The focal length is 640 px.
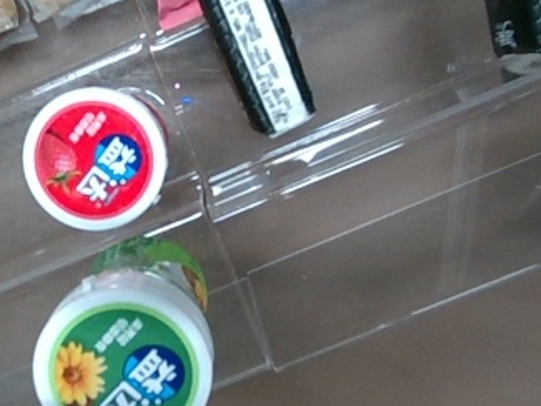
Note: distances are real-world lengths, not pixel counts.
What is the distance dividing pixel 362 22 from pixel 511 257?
181mm

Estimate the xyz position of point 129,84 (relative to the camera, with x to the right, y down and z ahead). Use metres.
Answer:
(-0.089, -0.074, 0.396)

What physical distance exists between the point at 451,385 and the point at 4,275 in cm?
31.2

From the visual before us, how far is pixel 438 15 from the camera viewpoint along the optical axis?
1.355 ft

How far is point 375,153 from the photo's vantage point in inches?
16.46

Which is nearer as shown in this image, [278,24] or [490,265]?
[278,24]

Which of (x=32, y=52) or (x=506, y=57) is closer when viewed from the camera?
(x=506, y=57)

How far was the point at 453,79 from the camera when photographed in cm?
41.9

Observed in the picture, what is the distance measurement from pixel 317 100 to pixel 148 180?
19.5 cm

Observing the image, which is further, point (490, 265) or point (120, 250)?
point (490, 265)

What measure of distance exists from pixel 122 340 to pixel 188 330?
0.020 meters

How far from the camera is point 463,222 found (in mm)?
431

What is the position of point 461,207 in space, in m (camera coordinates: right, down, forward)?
(0.122, 0.003, 0.429)

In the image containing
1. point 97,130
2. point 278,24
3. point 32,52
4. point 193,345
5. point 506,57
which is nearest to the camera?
point 193,345

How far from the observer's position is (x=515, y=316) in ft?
1.464

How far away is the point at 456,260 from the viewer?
43.5 centimetres

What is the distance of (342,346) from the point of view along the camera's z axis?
0.437 meters

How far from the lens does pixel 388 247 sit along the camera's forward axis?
42.9 cm

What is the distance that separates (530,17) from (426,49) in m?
0.136

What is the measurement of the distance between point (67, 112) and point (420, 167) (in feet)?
0.831

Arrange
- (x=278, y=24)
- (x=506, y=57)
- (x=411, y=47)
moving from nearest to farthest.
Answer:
(x=278, y=24)
(x=506, y=57)
(x=411, y=47)

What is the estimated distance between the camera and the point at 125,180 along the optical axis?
24.0 centimetres

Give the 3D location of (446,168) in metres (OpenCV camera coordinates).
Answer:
(0.110, -0.021, 0.423)
